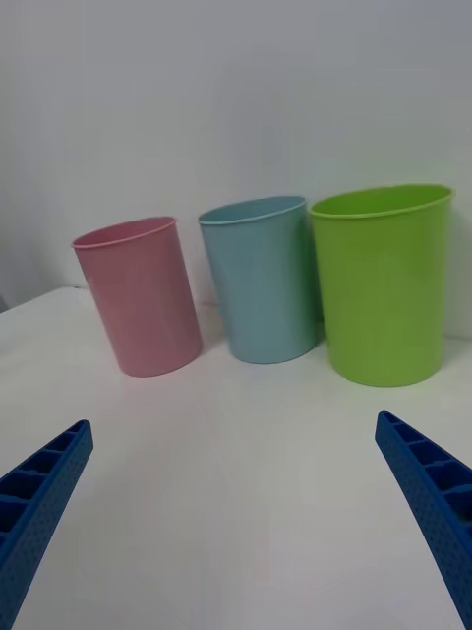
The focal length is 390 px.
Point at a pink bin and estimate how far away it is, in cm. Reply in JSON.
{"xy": [140, 285], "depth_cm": 54.8}
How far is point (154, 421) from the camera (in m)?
0.52
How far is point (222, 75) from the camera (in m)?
0.54
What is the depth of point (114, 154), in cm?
75.6
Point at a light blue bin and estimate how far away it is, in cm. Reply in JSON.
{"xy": [263, 268], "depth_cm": 49.8}
